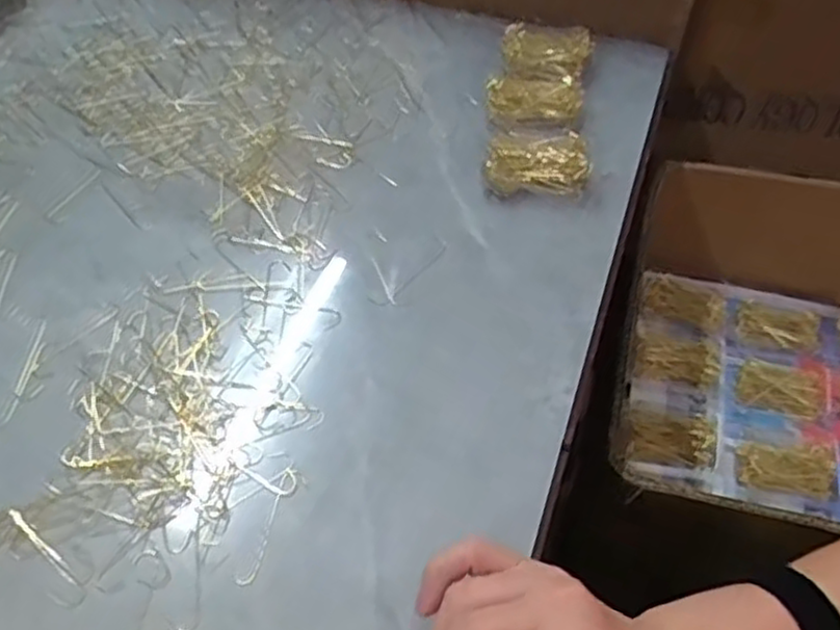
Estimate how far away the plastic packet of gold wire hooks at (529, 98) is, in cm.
59.6
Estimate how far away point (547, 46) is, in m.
0.641
